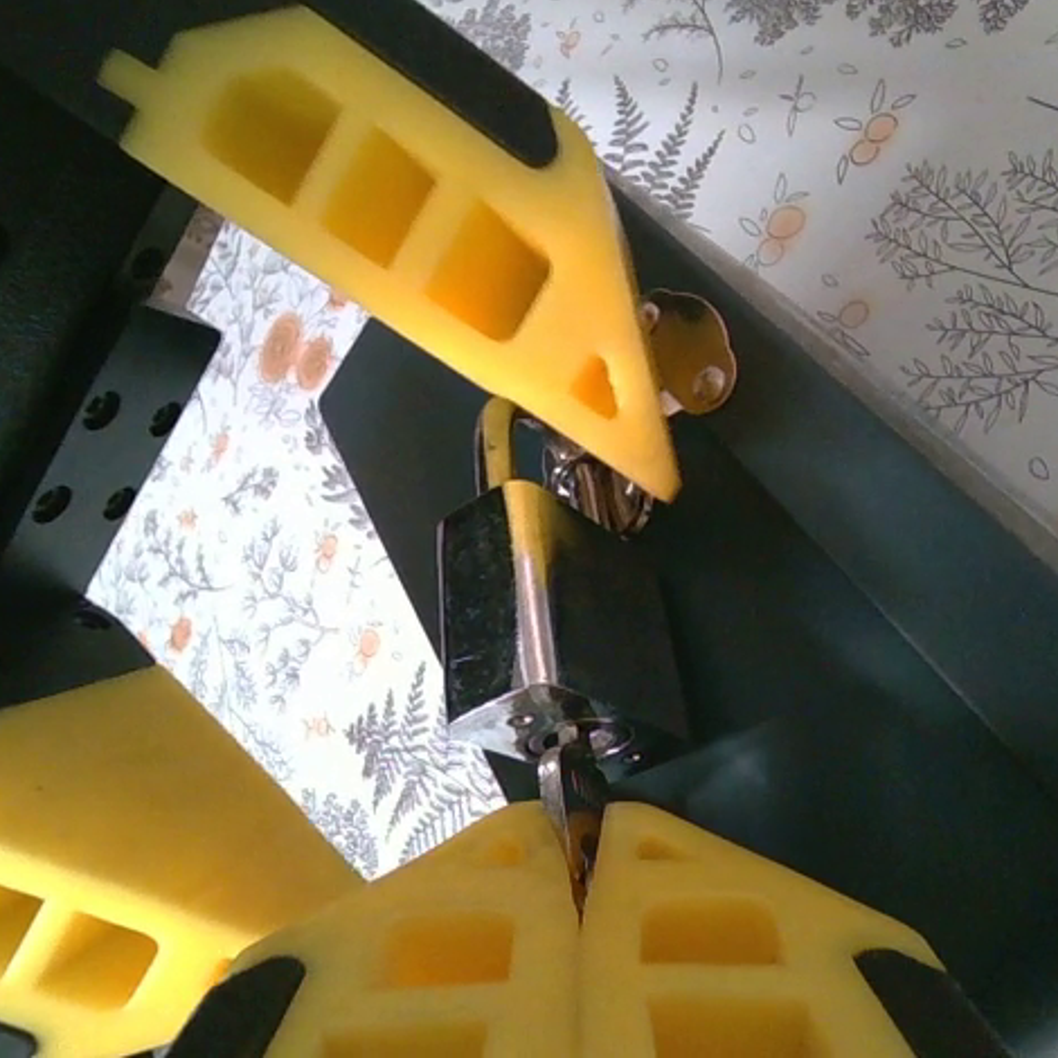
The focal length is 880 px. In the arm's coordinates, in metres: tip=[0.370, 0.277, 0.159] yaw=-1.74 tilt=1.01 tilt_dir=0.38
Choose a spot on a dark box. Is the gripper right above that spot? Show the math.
Dark box: pixel (899, 721)
Where the gripper would land: (987, 843)
Offset right in the picture ≈ 0.028 m, ignoring height (the point only appears left of the landing spot because of the viewpoint)
Offset up in the picture ≈ 0.013 m
Picture right, in the arm's axes = (cos(yaw), sin(yaw)) = (cos(-1.74), sin(-1.74)) = (-0.168, -0.986)
Picture up, in the arm's axes = (-sin(yaw), cos(yaw)) = (0.986, -0.168)
Move = offset right × picture right + offset up × picture up = 0.028 × (-0.168, -0.986) + 0.013 × (0.986, -0.168) = (0.008, -0.030) m
New position = tip + move = (0.370, 0.277) + (0.008, -0.030) = (0.378, 0.247) m
Distance to move = √(0.008² + (-0.030)²) = 0.031 m
Lined up (within 0.02 m)? 0.031 ≥ 0.02, so no
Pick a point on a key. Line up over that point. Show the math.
Key: pixel (566, 784)
Where the gripper would land: (987, 843)
Offset right in the picture ≈ 0.002 m
Offset up in the picture ≈ 0.006 m
Picture right, in the arm's axes = (cos(yaw), sin(yaw)) = (cos(-1.74), sin(-1.74)) = (-0.168, -0.986)
Picture up, in the arm's axes = (-sin(yaw), cos(yaw)) = (0.986, -0.168)
Move = offset right × picture right + offset up × picture up = 0.002 × (-0.168, -0.986) + 0.006 × (0.986, -0.168) = (0.006, -0.003) m
New position = tip + move = (0.370, 0.277) + (0.006, -0.003) = (0.376, 0.274) m
Distance to move = √(0.006² + (-0.003)²) = 0.007 m
Already lined up (within 0.02 m)? 0.007 < 0.02, so yes
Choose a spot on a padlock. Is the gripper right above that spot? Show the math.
Padlock: pixel (557, 620)
Where the gripper would land: (987, 843)
Offset right in the picture ≈ 0.000 m
Offset up in the picture ≈ 0.024 m
Picture right, in the arm's axes = (cos(yaw), sin(yaw)) = (cos(-1.74), sin(-1.74)) = (-0.168, -0.986)
Picture up, in the arm's axes = (-sin(yaw), cos(yaw)) = (0.986, -0.168)
Move = offset right × picture right + offset up × picture up = 0.000 × (-0.168, -0.986) + 0.024 × (0.986, -0.168) = (0.024, -0.004) m
New position = tip + move = (0.370, 0.277) + (0.024, -0.004) = (0.394, 0.273) m
Distance to move = √(0.024² + (-0.004)²) = 0.024 m
Lined up (within 0.02 m)? 0.024 ≥ 0.02, so no
